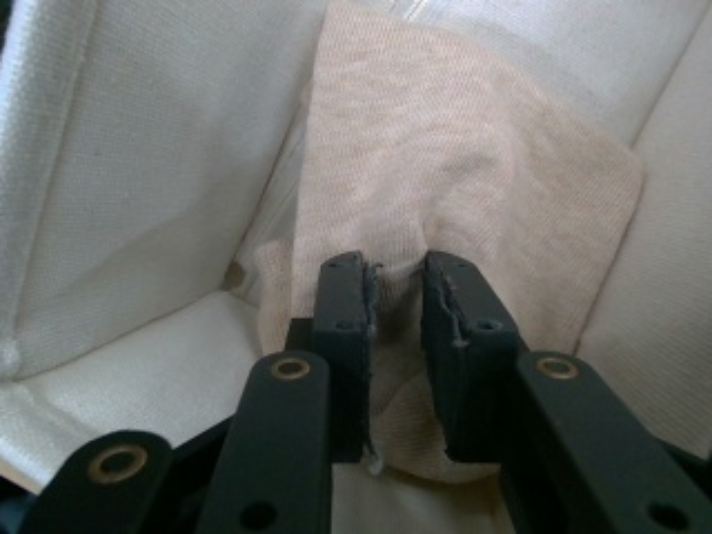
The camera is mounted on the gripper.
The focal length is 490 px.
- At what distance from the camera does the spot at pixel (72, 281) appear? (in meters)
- 0.086m
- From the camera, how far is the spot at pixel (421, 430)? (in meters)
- 0.099m
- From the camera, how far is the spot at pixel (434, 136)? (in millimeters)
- 110mm
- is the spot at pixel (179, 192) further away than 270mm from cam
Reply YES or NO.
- NO
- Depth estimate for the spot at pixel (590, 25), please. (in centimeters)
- 13.3cm
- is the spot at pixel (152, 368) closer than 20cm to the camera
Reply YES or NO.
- YES
